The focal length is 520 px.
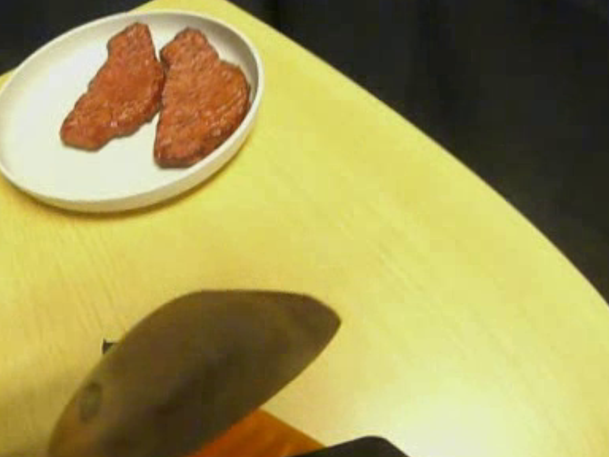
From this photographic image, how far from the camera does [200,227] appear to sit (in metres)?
0.287

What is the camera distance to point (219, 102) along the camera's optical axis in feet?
1.025

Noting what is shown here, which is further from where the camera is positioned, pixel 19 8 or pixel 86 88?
pixel 19 8

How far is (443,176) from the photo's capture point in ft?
0.986

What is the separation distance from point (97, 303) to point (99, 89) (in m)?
0.186

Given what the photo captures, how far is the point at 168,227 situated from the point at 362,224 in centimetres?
11.1

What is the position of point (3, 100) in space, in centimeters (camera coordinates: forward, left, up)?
(32.3, 22.4, 10.9)

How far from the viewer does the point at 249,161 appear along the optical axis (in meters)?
0.313

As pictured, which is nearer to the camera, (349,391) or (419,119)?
(349,391)

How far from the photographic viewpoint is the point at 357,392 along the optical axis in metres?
0.233

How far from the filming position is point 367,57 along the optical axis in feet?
2.565

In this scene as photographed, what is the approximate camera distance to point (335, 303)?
0.260 metres

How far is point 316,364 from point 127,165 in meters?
0.183

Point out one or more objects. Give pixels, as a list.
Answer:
- pale wooden spoon (175, 391)

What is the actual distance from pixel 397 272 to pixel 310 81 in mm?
166

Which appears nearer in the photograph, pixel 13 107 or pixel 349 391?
pixel 349 391

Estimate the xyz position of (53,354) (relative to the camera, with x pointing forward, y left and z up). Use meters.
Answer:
(0.240, 0.123, -0.080)

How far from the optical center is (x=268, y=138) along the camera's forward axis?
0.322 m
